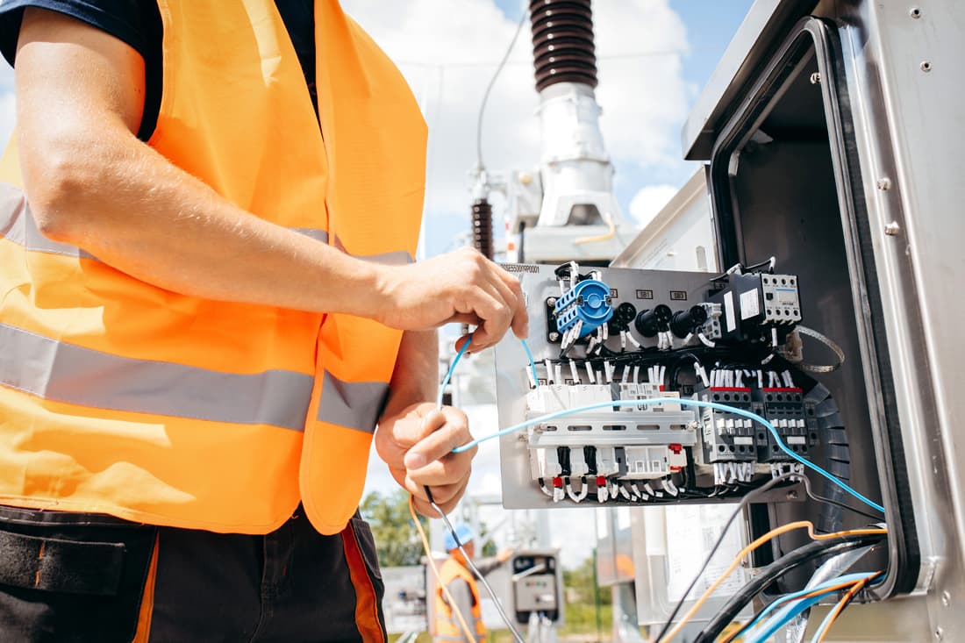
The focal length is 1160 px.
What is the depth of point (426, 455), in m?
1.08
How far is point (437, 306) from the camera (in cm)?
102.4
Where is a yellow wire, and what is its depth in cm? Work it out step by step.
Location: (438, 575)
Edge pixels: (409, 497), (469, 640)
Apparent size = sqrt((469 - 409)^2 + (640 - 497)^2) = 155 px
Physical size: about 15.7 cm
Depth = focal length * physical size / apparent size = 1160 * 15.7 / 155 = 117.5 cm
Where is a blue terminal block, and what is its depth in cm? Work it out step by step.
Location: (584, 306)
Edge pixels: (556, 325), (609, 290)
Apparent size = sqrt((609 - 556)^2 + (325 - 290)^2) = 64 px
Physical size: about 7.2 cm
Depth = focal length * physical size / apparent size = 1160 * 7.2 / 64 = 130.5 cm
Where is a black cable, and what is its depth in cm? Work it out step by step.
Location: (731, 521)
Edge pixels: (655, 639), (810, 482)
Apparent size = sqrt((810 - 655)^2 + (639 - 482)^2) = 221 px
Physical size: about 23.3 cm
Depth = focal length * physical size / apparent size = 1160 * 23.3 / 221 = 122.3 cm
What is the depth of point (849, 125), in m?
1.14
